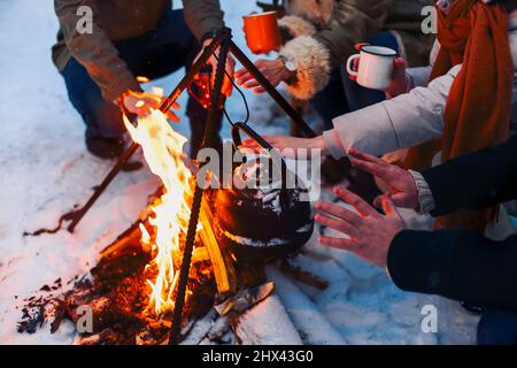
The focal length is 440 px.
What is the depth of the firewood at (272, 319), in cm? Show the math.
Edges: (233, 329), (296, 329)
Actual size ≈ 29.5 cm
Size in the image = 296 − 233 = 63 px
Depth = focal length × actual size ÷ size in the image = 440 × 29.5 ÷ 63 = 206.0 cm
